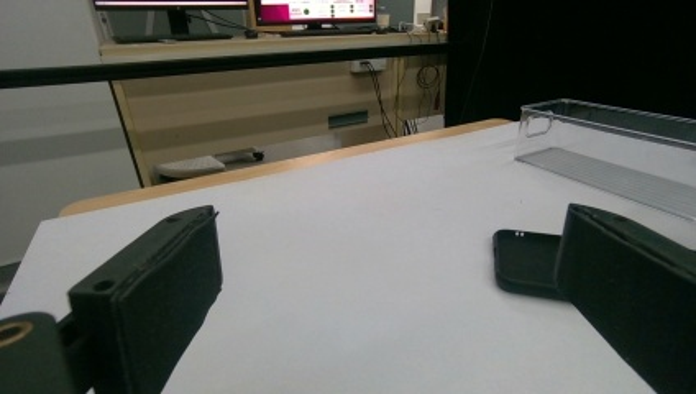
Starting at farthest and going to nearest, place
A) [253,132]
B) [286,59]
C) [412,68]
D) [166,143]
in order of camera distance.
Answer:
[412,68] → [253,132] → [166,143] → [286,59]

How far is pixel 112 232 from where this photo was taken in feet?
1.14

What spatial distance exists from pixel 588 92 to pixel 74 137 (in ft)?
5.47

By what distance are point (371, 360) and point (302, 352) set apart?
0.139 ft

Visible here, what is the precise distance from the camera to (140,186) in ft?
4.43

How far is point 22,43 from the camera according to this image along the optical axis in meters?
1.03

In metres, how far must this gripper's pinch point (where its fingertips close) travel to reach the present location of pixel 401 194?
0.30

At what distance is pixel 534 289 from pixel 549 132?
267 millimetres

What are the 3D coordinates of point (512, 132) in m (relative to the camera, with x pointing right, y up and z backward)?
(0.288, 0.114, -0.625)

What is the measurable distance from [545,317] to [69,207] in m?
0.53

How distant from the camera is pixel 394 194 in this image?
0.41 metres

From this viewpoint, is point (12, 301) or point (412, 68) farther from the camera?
point (412, 68)

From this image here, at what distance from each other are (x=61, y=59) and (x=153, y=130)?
334 millimetres

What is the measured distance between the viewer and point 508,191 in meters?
0.41

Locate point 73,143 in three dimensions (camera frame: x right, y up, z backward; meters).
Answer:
(-0.932, 0.181, -1.193)

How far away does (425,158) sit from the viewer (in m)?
0.52

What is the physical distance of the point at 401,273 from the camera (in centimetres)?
28.3

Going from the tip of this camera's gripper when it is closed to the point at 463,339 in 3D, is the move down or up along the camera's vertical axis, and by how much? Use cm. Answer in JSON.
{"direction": "down", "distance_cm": 8.1}

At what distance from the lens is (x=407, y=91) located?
1.80m

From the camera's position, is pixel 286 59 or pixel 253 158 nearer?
pixel 286 59

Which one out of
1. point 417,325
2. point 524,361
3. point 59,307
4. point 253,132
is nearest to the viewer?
point 524,361

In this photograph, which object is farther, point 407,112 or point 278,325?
point 407,112

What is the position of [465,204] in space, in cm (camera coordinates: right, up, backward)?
(12.6, -0.8, -38.5)

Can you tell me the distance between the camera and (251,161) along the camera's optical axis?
2.20 metres

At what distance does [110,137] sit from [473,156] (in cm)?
125.8

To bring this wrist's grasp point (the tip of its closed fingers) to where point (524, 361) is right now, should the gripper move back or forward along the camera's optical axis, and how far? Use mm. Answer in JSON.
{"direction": "forward", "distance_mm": 93}

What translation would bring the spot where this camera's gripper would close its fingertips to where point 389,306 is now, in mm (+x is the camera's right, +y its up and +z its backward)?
(19, -69, -137)
